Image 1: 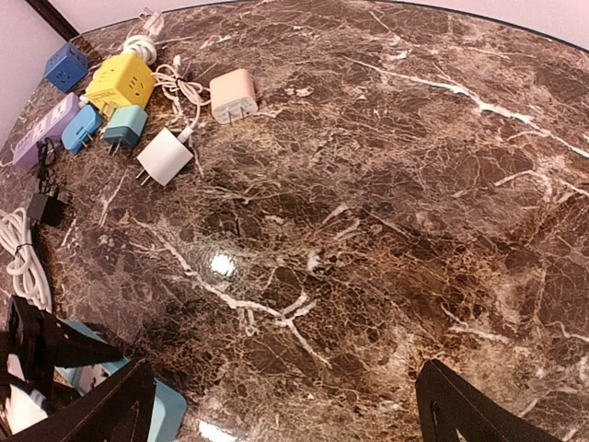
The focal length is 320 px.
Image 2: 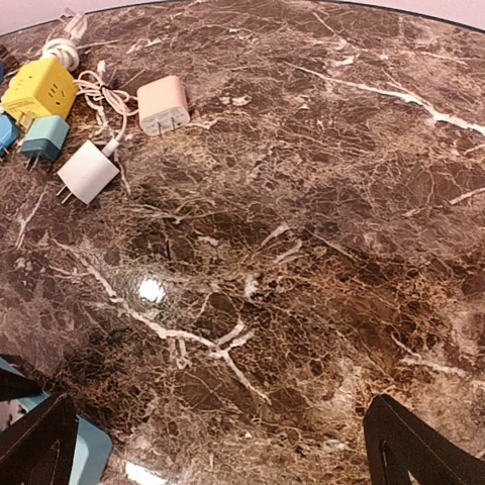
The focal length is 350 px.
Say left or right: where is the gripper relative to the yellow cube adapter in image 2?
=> right
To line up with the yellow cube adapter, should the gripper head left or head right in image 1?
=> left
